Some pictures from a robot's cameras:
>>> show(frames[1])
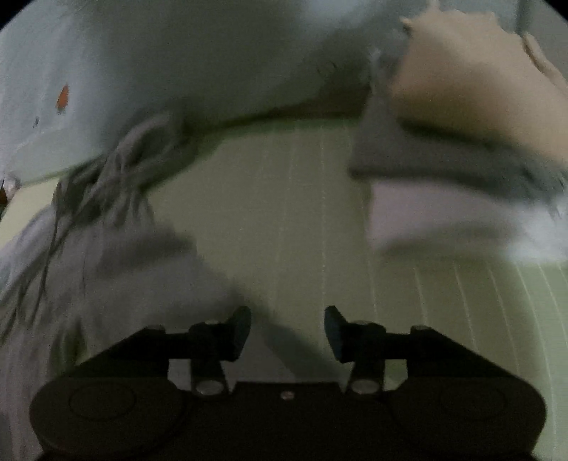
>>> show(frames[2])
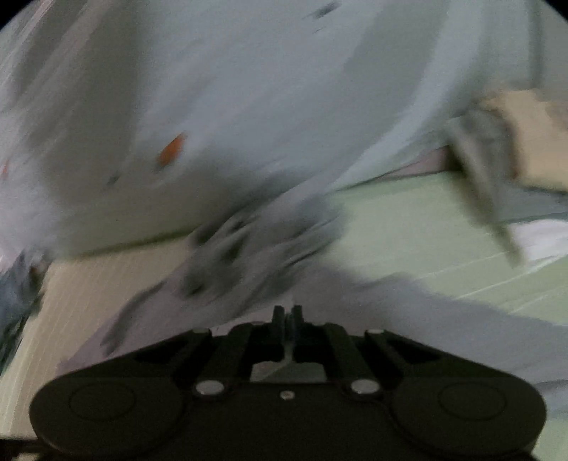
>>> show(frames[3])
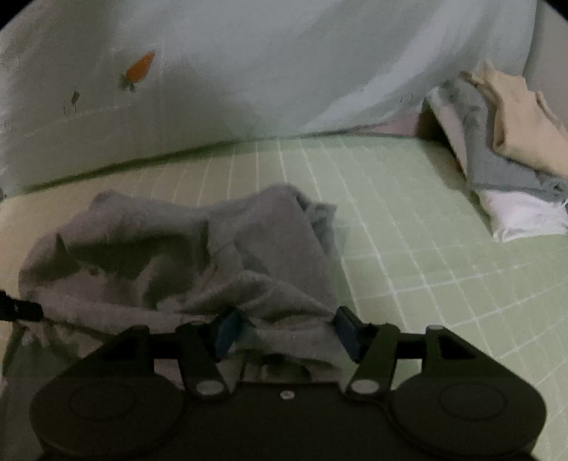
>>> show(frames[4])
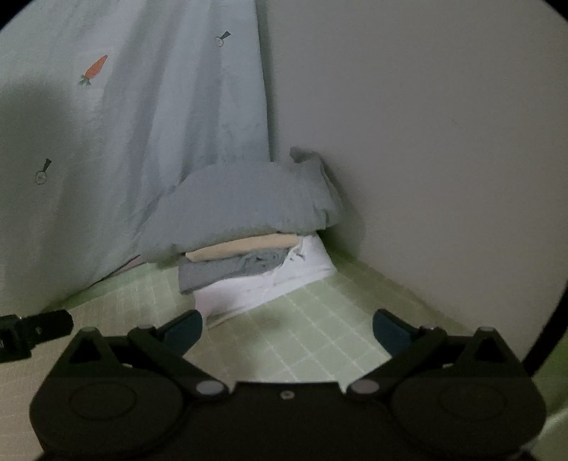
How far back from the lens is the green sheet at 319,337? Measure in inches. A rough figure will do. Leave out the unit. 15
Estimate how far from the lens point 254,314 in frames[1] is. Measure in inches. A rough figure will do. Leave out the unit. 8
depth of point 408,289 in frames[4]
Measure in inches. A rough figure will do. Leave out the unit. 17
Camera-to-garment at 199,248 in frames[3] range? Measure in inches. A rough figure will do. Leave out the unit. 7
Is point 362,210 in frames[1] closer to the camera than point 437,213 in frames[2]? yes
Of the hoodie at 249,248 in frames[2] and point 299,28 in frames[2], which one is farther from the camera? hoodie at 249,248 in frames[2]
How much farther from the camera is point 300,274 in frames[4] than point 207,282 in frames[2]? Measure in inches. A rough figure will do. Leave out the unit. 6
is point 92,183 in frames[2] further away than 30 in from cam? no
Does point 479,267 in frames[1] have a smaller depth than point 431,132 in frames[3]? yes
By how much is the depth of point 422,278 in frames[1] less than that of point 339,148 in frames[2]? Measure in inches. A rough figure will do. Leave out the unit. 8
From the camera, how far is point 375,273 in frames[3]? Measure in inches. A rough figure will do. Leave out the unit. 10
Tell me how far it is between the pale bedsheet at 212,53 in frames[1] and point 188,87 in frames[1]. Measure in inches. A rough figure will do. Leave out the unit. 3
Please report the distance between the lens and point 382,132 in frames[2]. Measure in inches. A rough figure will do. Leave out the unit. 16
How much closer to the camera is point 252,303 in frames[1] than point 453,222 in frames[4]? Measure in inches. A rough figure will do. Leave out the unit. 5
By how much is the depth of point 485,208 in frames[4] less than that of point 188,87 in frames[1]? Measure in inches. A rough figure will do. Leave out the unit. 2
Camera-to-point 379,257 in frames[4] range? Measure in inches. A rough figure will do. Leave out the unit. 19
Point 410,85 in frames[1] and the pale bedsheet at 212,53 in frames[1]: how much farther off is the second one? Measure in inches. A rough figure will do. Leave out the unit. 5
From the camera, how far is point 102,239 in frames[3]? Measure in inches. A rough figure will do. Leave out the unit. 6
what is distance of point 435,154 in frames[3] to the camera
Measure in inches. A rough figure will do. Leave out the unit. 17
